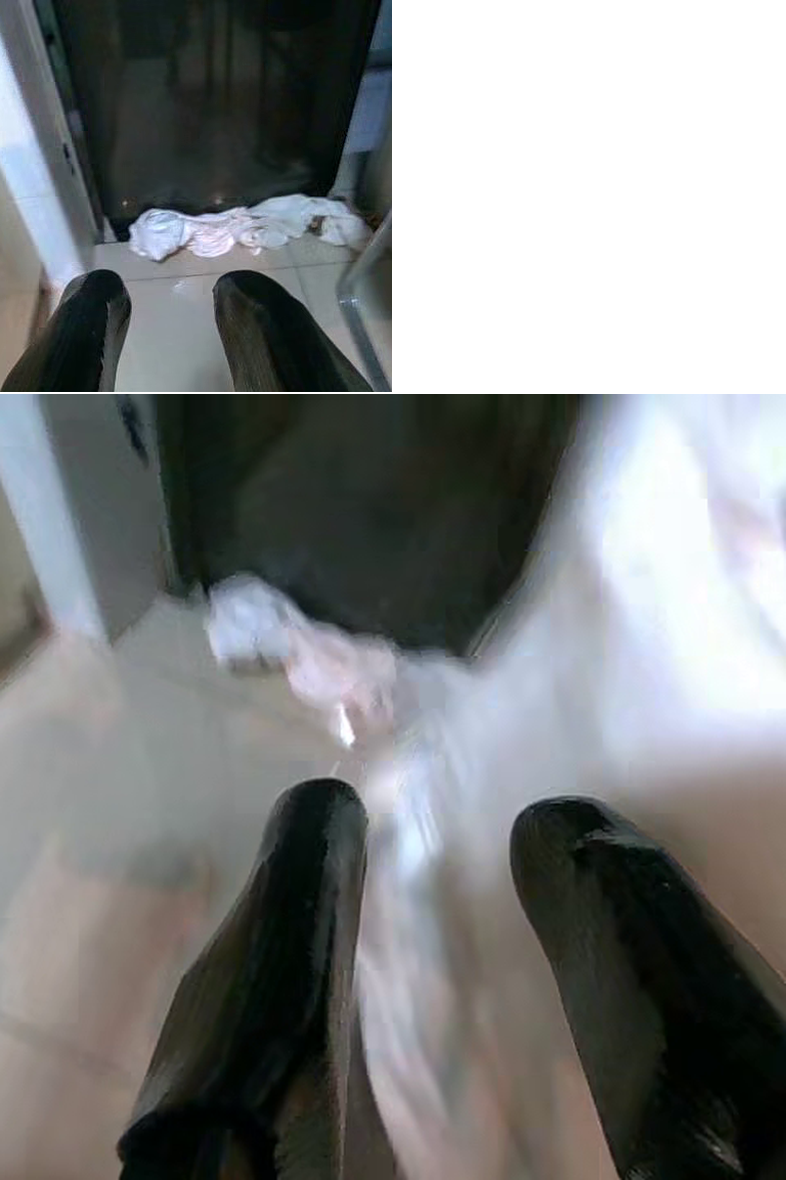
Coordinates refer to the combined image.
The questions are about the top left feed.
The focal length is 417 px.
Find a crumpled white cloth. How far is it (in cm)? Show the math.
Position in the image: (229, 228)
Edges: (130, 234), (361, 218)
Size in the image = sqrt((361 - 130)**2 + (234 - 218)**2) = 232 px
True size ~ 54.6 cm
Distance from the camera = focal length * true size / size in the image = 417 * 54.6 / 232 = 98.1 cm
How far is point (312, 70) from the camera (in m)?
0.874
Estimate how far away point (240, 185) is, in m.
1.076
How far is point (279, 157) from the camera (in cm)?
101.9
